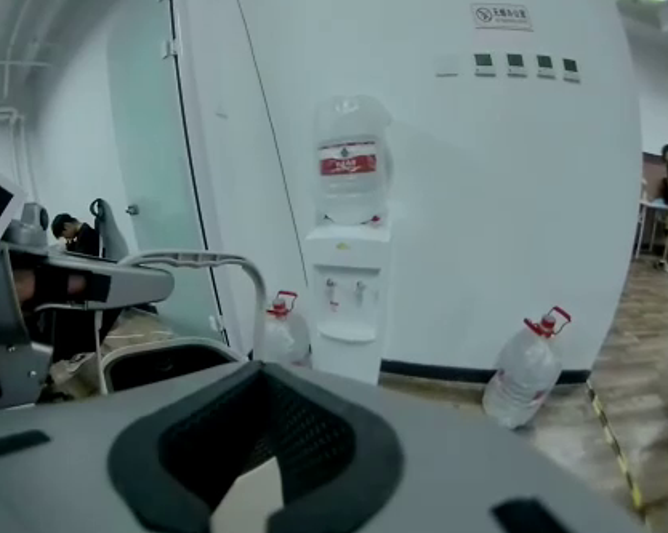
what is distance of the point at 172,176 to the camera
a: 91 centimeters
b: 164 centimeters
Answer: a
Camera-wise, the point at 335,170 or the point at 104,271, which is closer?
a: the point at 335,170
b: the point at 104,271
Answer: b
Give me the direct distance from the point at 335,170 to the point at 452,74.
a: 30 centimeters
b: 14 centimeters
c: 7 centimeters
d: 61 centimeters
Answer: d
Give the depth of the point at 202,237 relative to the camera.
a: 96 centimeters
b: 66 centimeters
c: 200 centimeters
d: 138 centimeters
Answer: a
